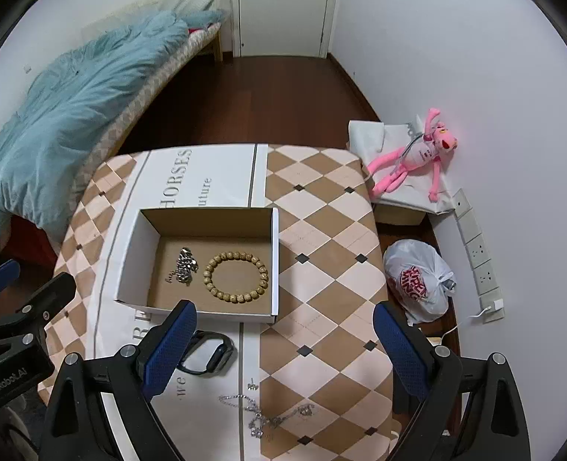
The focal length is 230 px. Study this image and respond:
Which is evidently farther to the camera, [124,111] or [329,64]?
[329,64]

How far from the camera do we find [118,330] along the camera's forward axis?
0.770ft

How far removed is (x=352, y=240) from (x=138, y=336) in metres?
0.331

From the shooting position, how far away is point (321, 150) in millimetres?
413

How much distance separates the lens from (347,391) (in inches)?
8.62

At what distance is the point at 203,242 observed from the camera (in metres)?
0.307

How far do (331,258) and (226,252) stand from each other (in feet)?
0.468

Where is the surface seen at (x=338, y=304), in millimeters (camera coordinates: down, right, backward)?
(94, 70, -275)

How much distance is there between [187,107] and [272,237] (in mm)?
1453

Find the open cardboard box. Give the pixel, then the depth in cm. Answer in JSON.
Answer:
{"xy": [137, 247], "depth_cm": 24.5}

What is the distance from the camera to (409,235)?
0.817 m

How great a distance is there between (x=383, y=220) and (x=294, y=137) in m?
0.639

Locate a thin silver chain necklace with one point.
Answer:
(257,414)

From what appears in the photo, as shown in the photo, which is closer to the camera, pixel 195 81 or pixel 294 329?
pixel 294 329

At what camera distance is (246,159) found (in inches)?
15.45

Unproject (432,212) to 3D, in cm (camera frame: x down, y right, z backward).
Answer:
(-6.8, 53.1, -69.0)

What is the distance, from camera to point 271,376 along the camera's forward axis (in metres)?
0.229

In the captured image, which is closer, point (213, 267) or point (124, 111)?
point (213, 267)

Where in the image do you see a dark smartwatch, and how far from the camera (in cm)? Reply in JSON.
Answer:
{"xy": [214, 354], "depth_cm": 21.0}

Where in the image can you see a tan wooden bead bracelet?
(236, 276)

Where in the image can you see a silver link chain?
(184, 271)

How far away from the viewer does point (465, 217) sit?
581 mm

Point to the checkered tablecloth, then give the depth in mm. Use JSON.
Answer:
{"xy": [322, 247], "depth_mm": 315}
